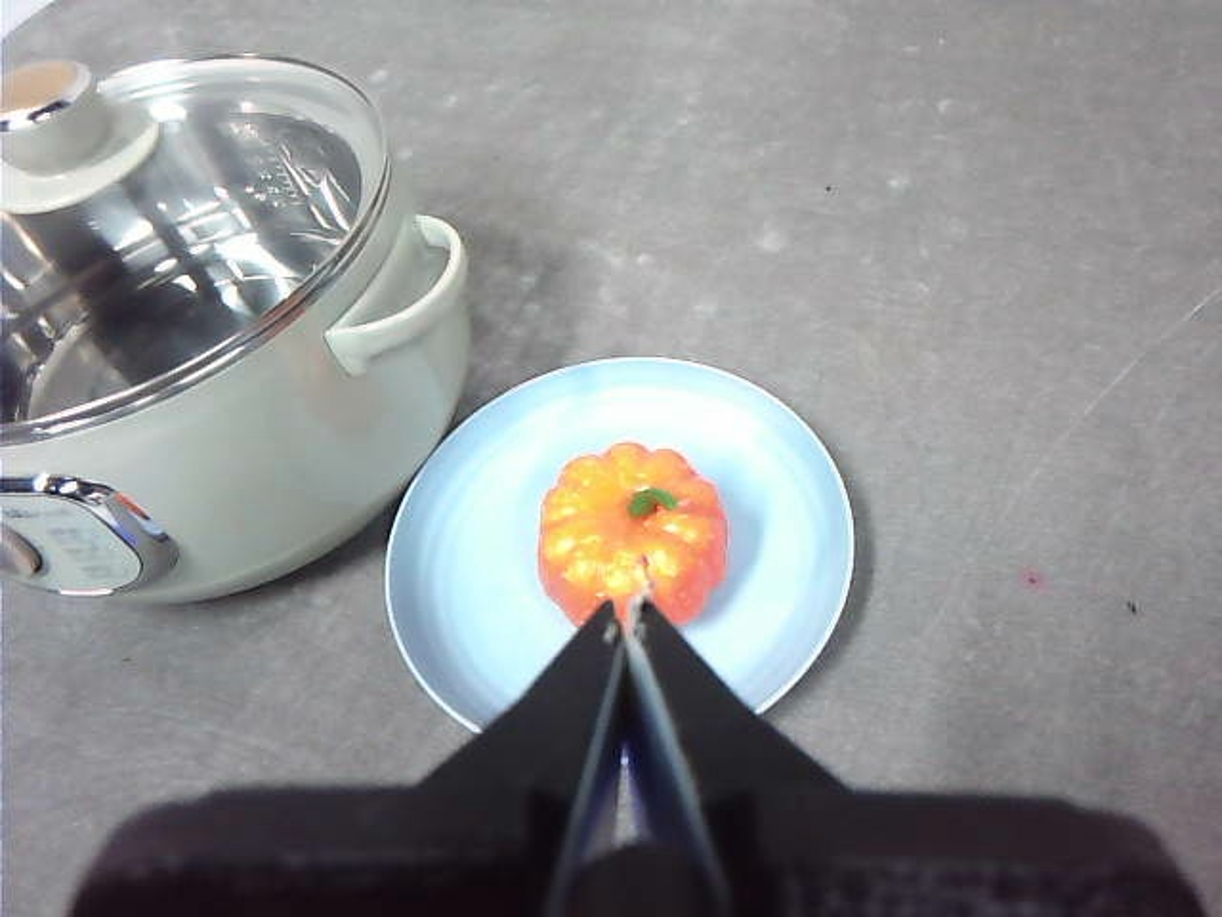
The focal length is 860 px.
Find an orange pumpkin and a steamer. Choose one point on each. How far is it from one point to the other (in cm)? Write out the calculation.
Orange pumpkin: pixel (631, 530), depth ≈ 33.0 cm
Steamer: pixel (230, 449), depth ≈ 31.7 cm
Gap across the image ≈ 15.0 cm
Depth gap = 33.0 - 31.7 = 1.3 cm
Total distance = √(gap across the image² + depth gap²) = √(15.0² + 1.3²) = 15.1 cm
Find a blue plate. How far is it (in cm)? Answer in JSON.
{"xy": [466, 574], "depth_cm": 38.7}
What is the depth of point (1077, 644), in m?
0.338
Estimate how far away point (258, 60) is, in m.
0.407
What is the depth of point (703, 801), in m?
0.076
